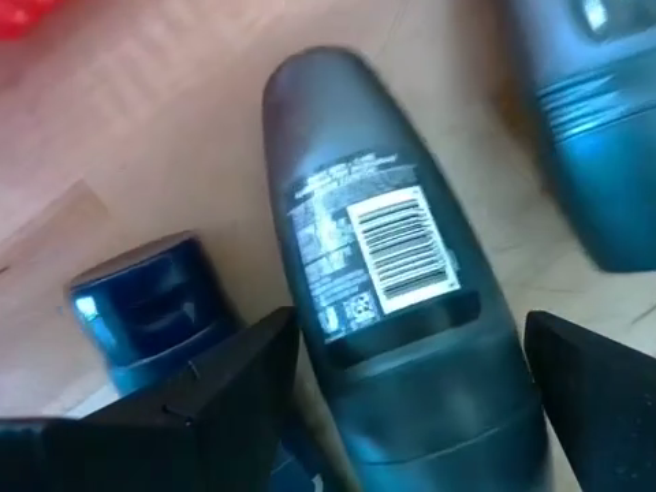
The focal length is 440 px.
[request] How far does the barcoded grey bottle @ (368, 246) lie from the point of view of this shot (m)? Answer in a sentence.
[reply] The range from the camera to the barcoded grey bottle @ (368, 246) is 0.086m.
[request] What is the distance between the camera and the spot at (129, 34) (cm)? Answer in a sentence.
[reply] The distance between the lens and the spot at (129, 34) is 11.1cm.
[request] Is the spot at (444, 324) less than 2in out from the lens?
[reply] no
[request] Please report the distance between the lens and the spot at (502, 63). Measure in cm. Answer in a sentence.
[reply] The spot at (502, 63) lies at roughly 10.9cm from the camera.
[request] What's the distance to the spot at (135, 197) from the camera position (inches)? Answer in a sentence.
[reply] The camera sees the spot at (135, 197) at a depth of 4.6in.
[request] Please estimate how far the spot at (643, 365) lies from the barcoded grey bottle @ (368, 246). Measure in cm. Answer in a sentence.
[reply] The 3D distance between the spot at (643, 365) and the barcoded grey bottle @ (368, 246) comes to 5.3cm.
